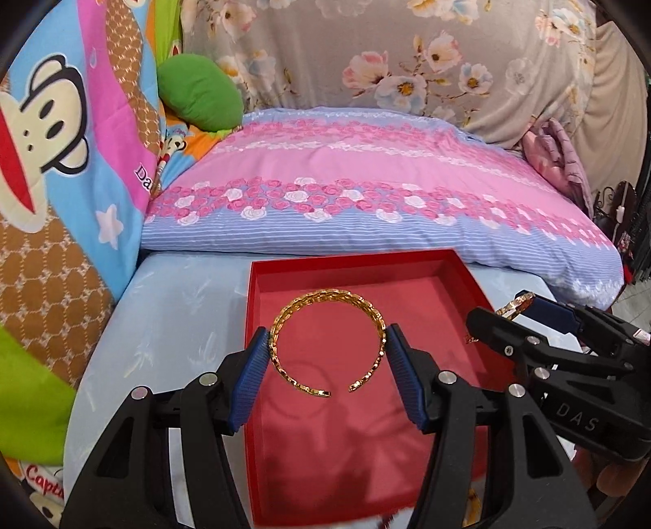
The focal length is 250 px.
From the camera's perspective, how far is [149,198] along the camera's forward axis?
0.337 m

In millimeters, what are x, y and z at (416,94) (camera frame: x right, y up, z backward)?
(375, 697, -806)

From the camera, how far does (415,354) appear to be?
0.089 meters

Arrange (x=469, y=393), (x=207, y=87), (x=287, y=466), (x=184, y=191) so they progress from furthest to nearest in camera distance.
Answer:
(x=207, y=87) → (x=184, y=191) → (x=287, y=466) → (x=469, y=393)

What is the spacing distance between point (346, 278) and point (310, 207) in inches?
5.14

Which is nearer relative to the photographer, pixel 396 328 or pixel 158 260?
pixel 396 328

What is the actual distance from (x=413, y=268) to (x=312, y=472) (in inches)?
9.66

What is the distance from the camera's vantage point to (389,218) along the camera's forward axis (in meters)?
0.352

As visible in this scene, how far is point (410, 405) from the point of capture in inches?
2.89

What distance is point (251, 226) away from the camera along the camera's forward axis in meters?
0.326

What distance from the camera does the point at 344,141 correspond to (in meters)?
0.607

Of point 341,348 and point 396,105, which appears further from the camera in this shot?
point 396,105

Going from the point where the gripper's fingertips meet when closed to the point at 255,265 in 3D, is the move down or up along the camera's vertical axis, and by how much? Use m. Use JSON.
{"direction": "up", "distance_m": 0.033}

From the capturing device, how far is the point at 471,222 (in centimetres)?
34.9

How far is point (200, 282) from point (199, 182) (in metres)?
0.233

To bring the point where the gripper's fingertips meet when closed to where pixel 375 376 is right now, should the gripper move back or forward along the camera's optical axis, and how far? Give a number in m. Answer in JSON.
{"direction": "forward", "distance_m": 0.085}

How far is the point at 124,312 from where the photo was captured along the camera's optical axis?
0.244 m

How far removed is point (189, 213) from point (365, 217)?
0.269 m

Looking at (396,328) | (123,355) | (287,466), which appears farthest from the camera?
(123,355)

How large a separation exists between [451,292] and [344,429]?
20.4cm

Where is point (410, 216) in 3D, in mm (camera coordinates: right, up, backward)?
(128, 72, -358)

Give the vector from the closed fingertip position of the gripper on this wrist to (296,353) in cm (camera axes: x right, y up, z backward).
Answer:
(-2.8, -5.2, -10.0)

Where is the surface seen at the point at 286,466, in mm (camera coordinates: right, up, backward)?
(-31, -162, -151)

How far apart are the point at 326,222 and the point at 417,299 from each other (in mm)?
154

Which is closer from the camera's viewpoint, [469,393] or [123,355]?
[469,393]

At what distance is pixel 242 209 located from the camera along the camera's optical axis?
350 millimetres

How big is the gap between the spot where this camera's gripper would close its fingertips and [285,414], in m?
0.115
